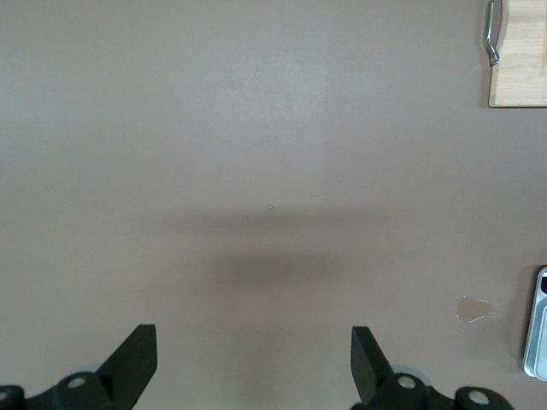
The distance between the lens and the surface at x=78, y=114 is 51.8 centimeters.
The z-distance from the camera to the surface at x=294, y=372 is 60.1 centimeters.
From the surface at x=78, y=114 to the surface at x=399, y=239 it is 55.5 centimeters.
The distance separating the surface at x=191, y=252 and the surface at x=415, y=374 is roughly 45.9 centimeters.
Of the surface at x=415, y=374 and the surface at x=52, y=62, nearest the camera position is the surface at x=52, y=62.
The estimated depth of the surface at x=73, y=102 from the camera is 51.4 centimeters.
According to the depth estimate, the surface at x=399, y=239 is 54.9 centimeters from the camera.
